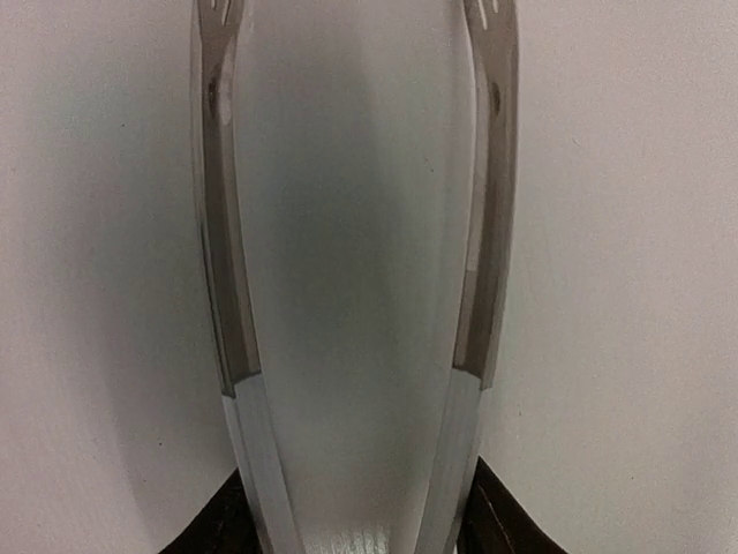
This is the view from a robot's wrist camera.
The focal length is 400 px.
So how far away from us is point x=306, y=466 in this picture? 97 millimeters
How far does the camera sit from point x=273, y=73? 101 millimeters
What depth would a depth sensor at the camera report for point x=457, y=279? 102 millimeters
What's the camera's distance to point x=326, y=266? 100 millimeters
